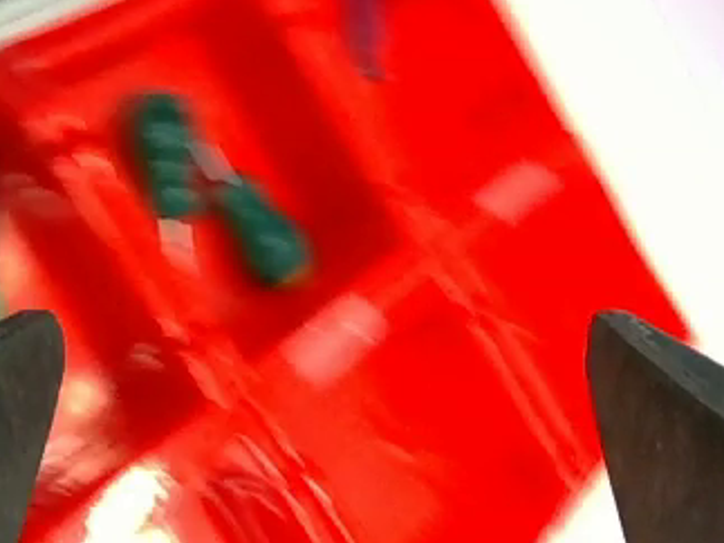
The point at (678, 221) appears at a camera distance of 0.626 m.
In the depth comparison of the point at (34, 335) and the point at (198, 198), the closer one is the point at (34, 335).
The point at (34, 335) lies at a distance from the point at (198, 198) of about 0.285 m.
